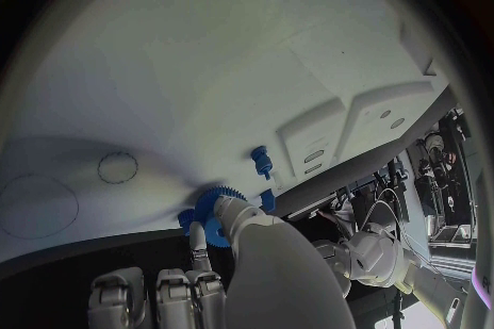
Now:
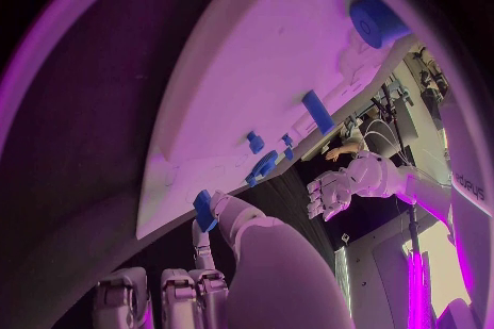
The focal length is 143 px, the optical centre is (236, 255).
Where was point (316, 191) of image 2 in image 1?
hidden
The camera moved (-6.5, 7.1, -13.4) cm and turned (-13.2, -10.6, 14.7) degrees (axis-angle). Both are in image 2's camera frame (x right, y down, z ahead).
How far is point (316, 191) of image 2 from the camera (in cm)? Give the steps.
Match in image 1: hidden, so can't triangulate
Depth by eye ≈ 35.4 cm
